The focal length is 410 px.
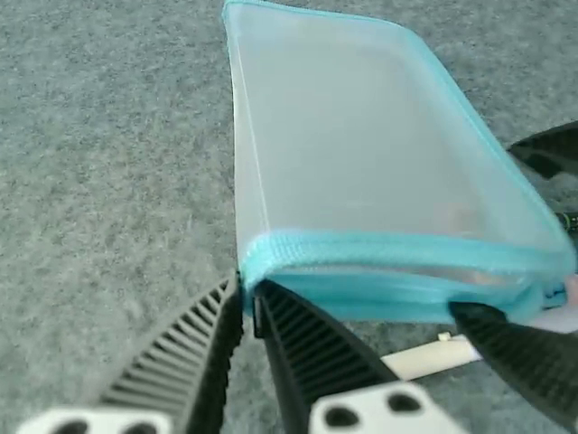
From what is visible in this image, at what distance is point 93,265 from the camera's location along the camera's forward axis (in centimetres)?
20.2

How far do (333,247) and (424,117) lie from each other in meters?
0.12

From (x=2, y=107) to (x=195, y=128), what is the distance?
0.13 metres

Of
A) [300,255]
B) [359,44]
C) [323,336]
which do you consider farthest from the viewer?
[359,44]

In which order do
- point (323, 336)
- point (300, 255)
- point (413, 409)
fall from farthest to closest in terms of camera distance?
point (300, 255)
point (323, 336)
point (413, 409)

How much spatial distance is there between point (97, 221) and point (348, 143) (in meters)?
0.13

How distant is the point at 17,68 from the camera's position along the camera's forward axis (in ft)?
0.87

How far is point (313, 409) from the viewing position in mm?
77

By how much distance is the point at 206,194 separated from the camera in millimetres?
215

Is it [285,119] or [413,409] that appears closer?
[413,409]

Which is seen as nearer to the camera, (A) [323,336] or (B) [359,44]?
(A) [323,336]

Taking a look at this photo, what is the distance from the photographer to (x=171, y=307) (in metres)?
0.19

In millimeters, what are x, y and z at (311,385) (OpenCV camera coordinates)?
(5, 34, 83)

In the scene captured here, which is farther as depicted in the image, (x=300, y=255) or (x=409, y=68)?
(x=409, y=68)

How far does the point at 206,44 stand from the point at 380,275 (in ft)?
0.67

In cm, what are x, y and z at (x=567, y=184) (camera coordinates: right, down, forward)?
(13.9, -1.8, 20.3)

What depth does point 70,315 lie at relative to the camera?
19.2 cm

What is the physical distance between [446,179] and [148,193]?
150 mm

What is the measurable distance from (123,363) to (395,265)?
83 millimetres

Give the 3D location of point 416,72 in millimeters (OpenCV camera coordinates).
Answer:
(71, -81, 226)

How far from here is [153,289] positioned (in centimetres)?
19.5

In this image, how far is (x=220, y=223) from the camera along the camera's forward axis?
207 millimetres

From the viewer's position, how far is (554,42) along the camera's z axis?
0.796ft
